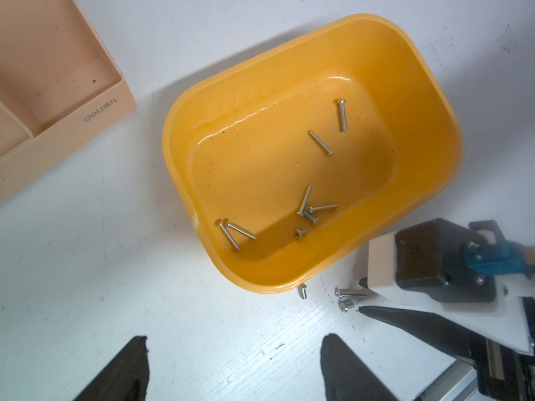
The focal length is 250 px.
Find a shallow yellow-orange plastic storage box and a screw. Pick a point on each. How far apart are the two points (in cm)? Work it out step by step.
Shallow yellow-orange plastic storage box: at (242, 154), depth ≈ 25.4 cm
Screw: at (313, 135), depth ≈ 26.4 cm
Difference across the image ≈ 7.9 cm
Depth difference = 26.4 - 25.4 = 1.0 cm
Distance = √(difference across the image² + depth difference²) = √(7.9² + 1.0²) = 8.0 cm
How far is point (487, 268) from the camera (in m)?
0.12
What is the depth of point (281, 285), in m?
0.18
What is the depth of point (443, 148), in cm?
22.6
